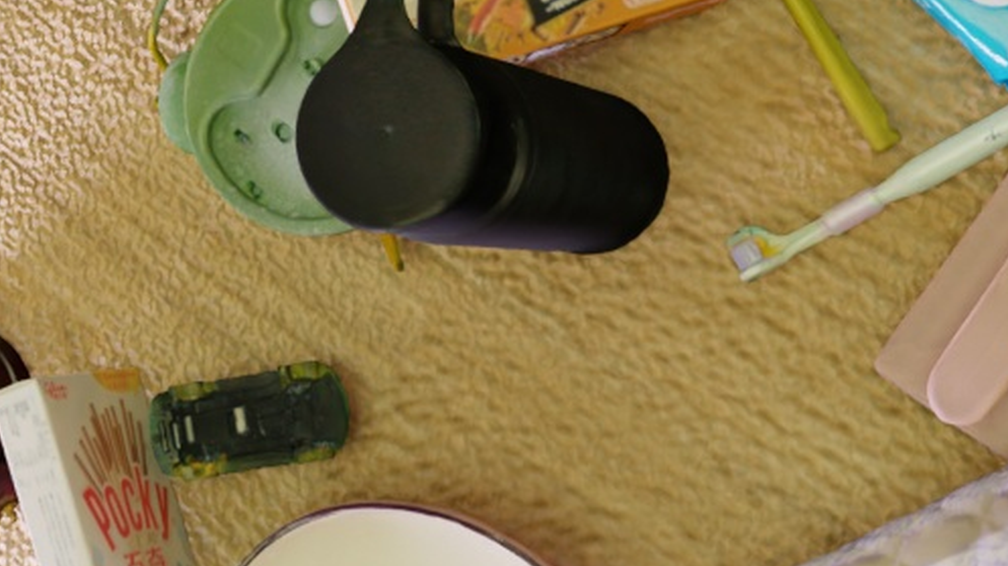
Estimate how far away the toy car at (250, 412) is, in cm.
79.9
